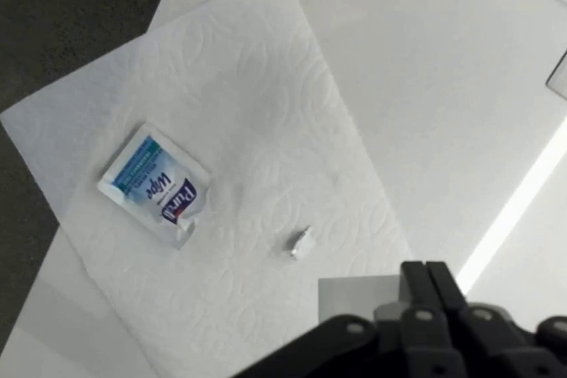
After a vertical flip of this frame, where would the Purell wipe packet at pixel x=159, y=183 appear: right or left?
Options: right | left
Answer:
left
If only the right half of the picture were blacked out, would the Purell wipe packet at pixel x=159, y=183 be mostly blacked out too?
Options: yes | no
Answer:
no
